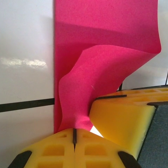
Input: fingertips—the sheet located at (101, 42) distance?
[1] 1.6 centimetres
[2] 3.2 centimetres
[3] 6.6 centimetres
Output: [3] 6.6 centimetres
